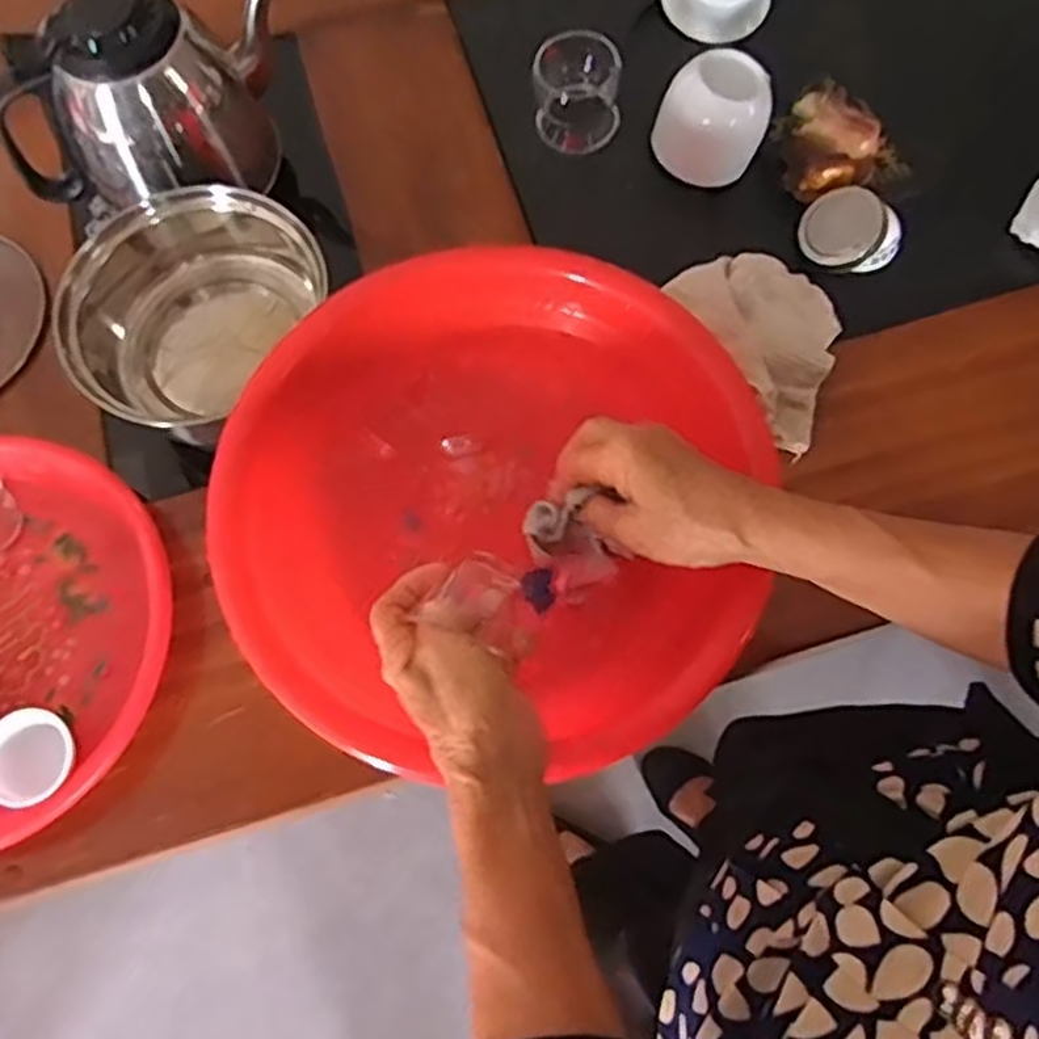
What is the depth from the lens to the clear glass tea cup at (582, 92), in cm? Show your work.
Edges: (576, 29), (576, 156)
Physical size across the view ≈ 9.3 cm
Size in the image = 156 - 29 = 127 px
Focal length ≈ 880 px
Depth = focal length × physical size / size in the image = 880 × 9.3 / 127 = 64.4 cm
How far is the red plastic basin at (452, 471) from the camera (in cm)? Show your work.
Edges: (210, 483), (779, 483)
Physical size across the view ≈ 33.4 cm
Size in the image = 779 - 210 = 569 px
Depth = focal length × physical size / size in the image = 880 × 33.4 / 569 = 51.7 cm
